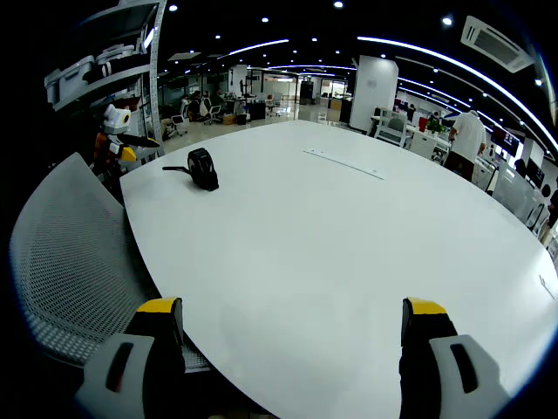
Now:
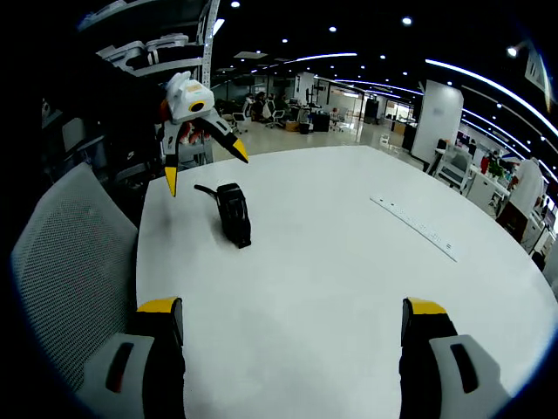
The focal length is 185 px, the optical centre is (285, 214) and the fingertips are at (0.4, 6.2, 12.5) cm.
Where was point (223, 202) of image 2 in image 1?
[195, 160]
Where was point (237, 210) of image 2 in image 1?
[207, 162]
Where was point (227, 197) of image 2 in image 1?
[198, 155]
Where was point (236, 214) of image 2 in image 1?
[207, 165]
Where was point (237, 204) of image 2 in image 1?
[207, 158]
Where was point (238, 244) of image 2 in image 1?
[209, 189]
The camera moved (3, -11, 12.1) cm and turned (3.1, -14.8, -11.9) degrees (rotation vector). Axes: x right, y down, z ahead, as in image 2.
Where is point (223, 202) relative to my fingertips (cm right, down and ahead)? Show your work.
Match in image 1: (195, 160)
Lens distortion: too large to triangulate
Estimated depth ≈ 30.6 cm
Right of the camera ≈ -10.7 cm
Down from the camera ≈ -2.0 cm
From the fingertips = (right, down, depth) − fingertips = (-10.7, -2.0, 30.6) − (0.4, 6.2, 12.5) = (-11.1, -8.2, 18.1) cm
Would closing now pinch that exact spot? no
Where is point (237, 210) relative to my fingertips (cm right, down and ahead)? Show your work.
Match in image 1: (207, 162)
Lens distortion: too large to triangulate
Estimated depth ≈ 30.6 cm
Right of the camera ≈ -8.2 cm
Down from the camera ≈ -0.6 cm
From the fingertips = (right, down, depth) − fingertips = (-8.2, -0.6, 30.6) − (0.4, 6.2, 12.5) = (-8.6, -6.8, 18.1) cm
Would closing now pinch that exact spot? no
